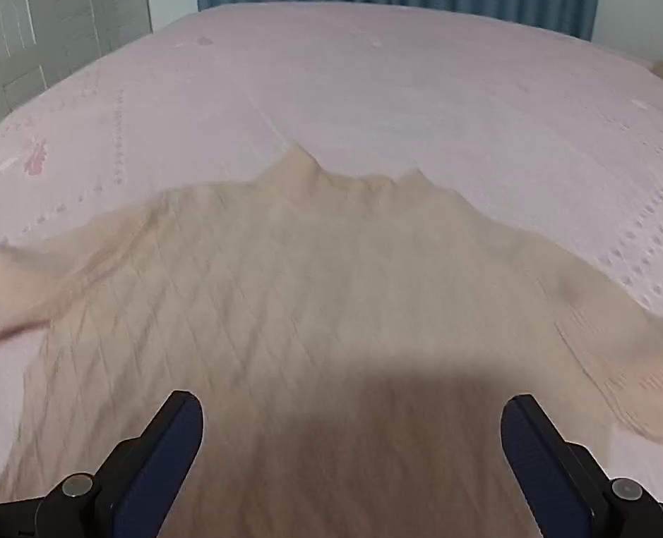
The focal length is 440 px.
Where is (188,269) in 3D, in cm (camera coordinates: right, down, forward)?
(-11.1, 0.0, 33.0)

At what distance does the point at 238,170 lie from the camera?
454 mm

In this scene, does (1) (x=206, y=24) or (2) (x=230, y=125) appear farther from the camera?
(1) (x=206, y=24)

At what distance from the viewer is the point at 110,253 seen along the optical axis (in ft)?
1.14

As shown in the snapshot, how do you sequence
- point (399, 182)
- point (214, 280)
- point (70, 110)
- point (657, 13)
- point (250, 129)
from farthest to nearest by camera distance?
point (657, 13), point (70, 110), point (250, 129), point (399, 182), point (214, 280)

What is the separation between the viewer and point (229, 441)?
225 mm

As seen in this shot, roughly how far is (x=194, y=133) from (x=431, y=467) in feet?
1.58

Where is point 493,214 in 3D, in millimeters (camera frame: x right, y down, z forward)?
(153, -52, 394)

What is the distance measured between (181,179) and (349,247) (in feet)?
0.71

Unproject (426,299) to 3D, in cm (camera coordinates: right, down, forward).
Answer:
(6.7, 2.1, 30.5)

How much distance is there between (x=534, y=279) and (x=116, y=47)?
2406mm

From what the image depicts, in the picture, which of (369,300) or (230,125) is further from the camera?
(230,125)

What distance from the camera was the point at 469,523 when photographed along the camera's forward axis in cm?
19.0

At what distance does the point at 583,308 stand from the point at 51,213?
0.52 metres

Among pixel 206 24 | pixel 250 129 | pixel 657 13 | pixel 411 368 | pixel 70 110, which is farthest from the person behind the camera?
pixel 657 13

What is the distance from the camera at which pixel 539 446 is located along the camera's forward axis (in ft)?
0.25

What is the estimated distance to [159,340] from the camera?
0.914 feet

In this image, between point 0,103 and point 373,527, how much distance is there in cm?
193.7

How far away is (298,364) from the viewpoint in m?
0.27

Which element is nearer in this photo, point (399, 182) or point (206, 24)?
point (399, 182)

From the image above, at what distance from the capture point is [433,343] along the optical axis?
10.91 inches

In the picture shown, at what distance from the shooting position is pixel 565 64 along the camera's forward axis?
855 millimetres

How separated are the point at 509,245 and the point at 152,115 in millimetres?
521
